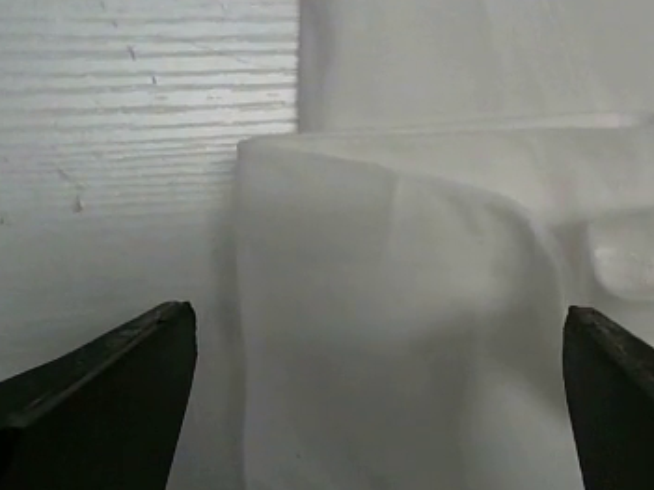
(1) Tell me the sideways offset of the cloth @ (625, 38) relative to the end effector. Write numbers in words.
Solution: right three inches
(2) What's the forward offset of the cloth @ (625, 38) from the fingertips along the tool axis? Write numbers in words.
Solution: four inches
